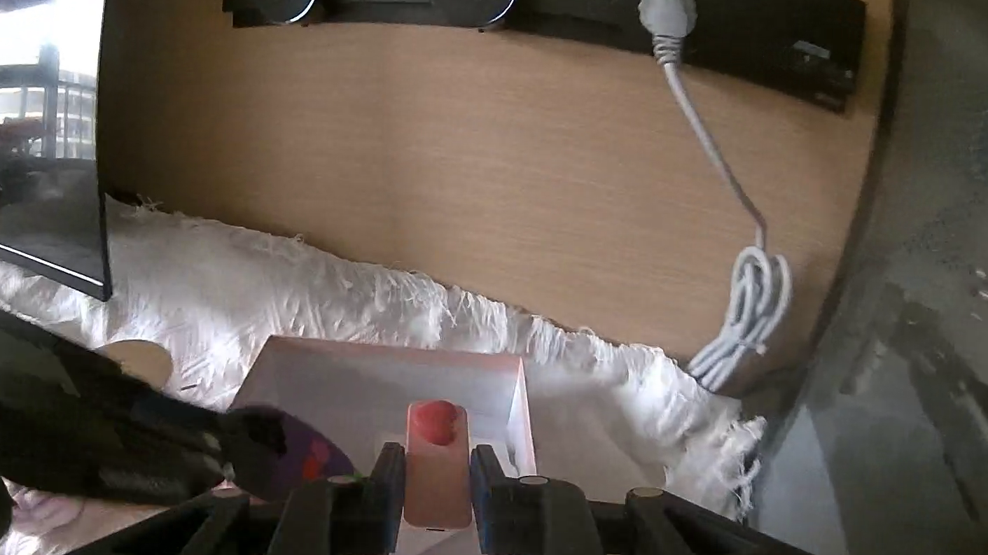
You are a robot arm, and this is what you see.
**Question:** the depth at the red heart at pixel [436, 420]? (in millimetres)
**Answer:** 132 millimetres

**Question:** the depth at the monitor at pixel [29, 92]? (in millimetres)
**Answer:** 327 millimetres

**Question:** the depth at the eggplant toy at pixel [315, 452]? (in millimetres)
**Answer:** 269 millimetres

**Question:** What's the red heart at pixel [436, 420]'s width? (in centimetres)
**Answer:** 1 centimetre

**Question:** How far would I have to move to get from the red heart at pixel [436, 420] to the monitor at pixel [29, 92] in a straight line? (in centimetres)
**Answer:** 49 centimetres

